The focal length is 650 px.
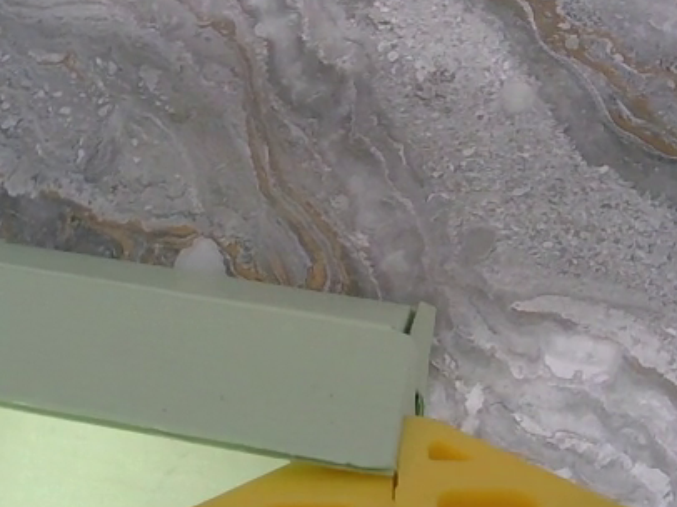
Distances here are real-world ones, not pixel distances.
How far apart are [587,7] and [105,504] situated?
216 mm

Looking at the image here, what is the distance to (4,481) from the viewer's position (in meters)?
0.125

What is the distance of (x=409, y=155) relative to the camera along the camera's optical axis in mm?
229

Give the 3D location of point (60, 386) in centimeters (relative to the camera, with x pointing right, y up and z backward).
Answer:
(-4.1, -2.0, -10.2)

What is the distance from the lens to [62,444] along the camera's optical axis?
0.375 ft

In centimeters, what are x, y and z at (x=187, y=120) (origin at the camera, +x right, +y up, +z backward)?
(-5.6, 5.0, -24.4)

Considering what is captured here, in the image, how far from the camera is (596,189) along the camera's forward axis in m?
0.217

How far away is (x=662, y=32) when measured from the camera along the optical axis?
221 mm

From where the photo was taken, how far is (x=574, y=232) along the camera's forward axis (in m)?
0.217

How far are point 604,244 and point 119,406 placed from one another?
170mm

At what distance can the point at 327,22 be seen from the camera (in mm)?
241

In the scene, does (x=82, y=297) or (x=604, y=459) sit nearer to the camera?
(x=82, y=297)

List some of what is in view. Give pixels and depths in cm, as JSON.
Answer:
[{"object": "paper box", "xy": [134, 352], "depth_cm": 10.8}]

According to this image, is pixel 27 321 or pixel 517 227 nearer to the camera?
pixel 27 321

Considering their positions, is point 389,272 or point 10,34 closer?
point 389,272

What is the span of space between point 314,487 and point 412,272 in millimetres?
152

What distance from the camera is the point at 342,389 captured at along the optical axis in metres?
0.100

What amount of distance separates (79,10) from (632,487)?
0.264 m
